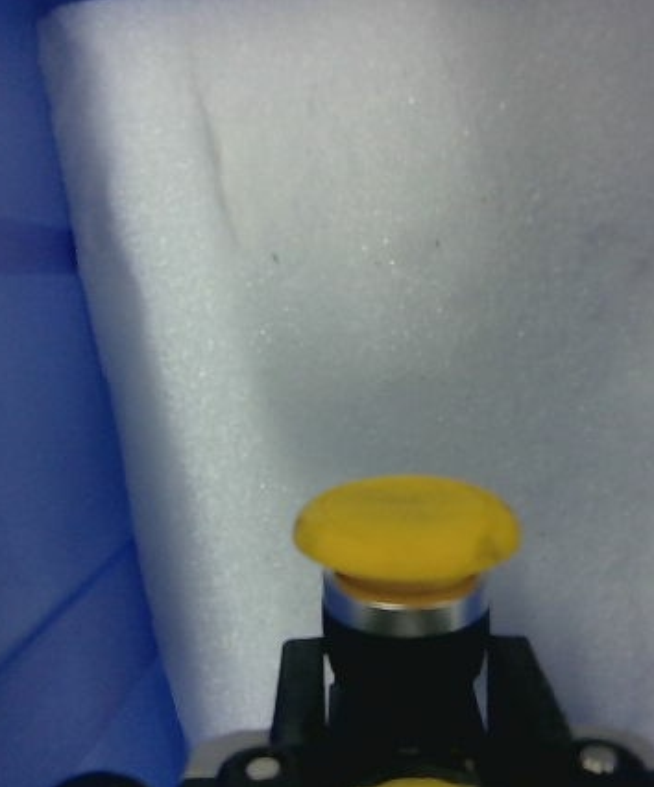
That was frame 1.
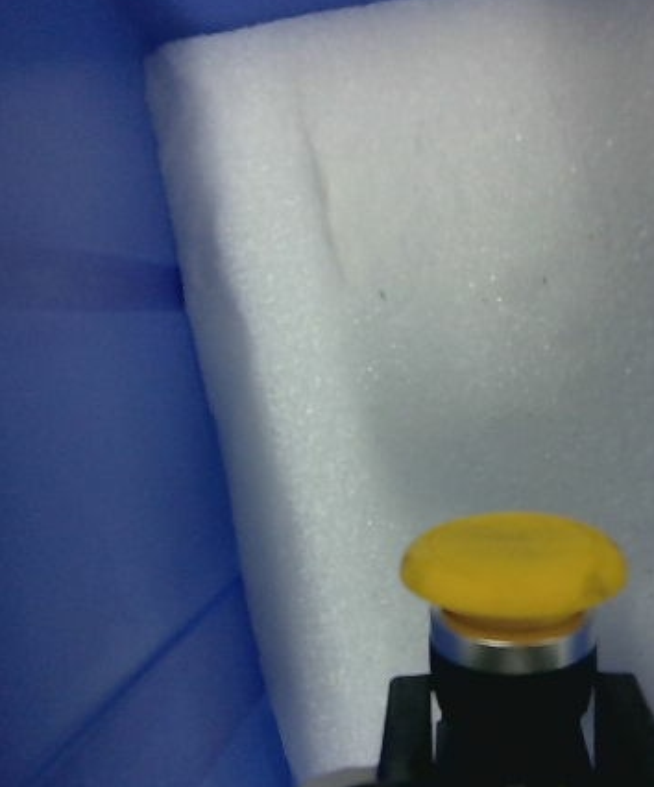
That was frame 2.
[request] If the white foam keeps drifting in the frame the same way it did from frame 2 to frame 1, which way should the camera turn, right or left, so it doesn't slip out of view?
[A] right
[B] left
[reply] [B] left
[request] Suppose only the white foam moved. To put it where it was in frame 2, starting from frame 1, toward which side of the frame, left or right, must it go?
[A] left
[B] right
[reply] [B] right
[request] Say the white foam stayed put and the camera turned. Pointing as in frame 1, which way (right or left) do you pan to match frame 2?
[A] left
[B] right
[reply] [A] left
